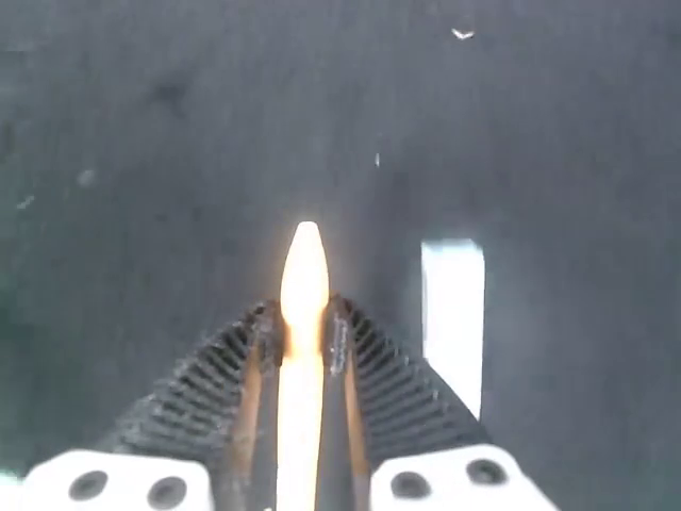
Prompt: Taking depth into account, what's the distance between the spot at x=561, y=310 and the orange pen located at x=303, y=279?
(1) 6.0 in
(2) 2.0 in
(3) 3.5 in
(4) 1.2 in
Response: 3

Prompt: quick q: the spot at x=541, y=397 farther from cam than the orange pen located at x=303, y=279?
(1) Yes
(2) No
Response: 1

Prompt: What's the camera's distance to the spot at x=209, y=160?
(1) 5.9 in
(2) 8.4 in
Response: 1

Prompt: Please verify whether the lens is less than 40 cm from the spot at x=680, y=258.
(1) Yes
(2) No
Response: 1

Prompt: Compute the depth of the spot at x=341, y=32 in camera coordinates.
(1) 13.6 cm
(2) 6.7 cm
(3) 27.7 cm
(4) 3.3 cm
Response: 1

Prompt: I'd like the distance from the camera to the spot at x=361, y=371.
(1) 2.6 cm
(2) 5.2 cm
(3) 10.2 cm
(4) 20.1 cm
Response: 3

